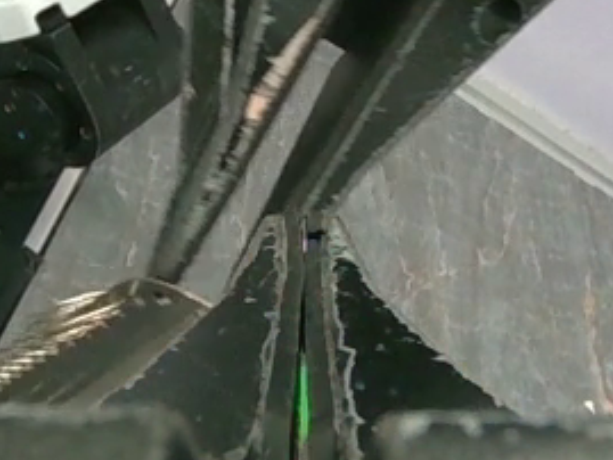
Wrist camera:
Q: I want to know how far the point at 131,235 is from the camera. (in cm) No need to be exact.
A: 56
Q: Work out how far the point at 46,308 is from the camera's viewpoint. (in cm) No need to be exact.
A: 52
Q: So how far away from us is the point at 21,133 in this picture? (in cm) No need to be exact.
A: 44
